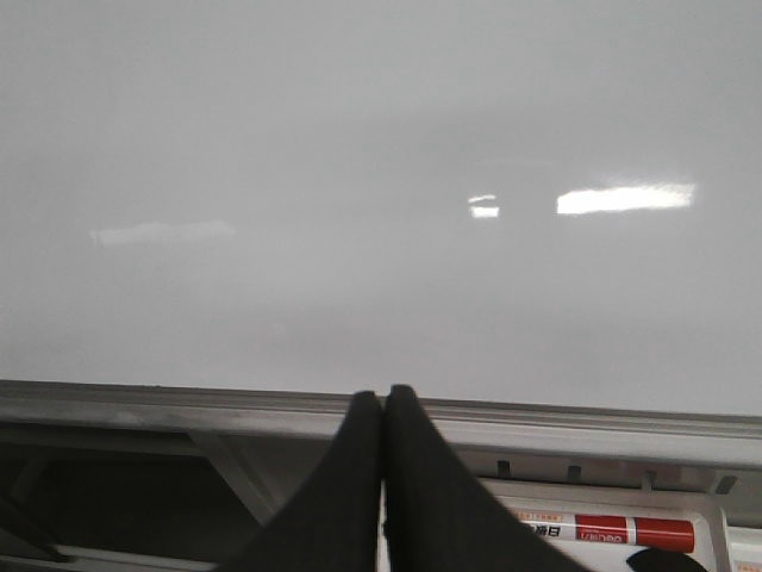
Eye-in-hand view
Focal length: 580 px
Q: Please give the horizontal and the vertical move that line up the jaws with the red marker near (657, 533).
a. left: 157 millimetres, up: 185 millimetres
b. right: 157 millimetres, up: 185 millimetres
c. right: 157 millimetres, down: 185 millimetres
d. left: 157 millimetres, down: 185 millimetres
A: c
Q: Determine the axial distance between the fingertips and the red marker near (657, 533).
a. 91 millimetres
b. 51 millimetres
c. 161 millimetres
A: c
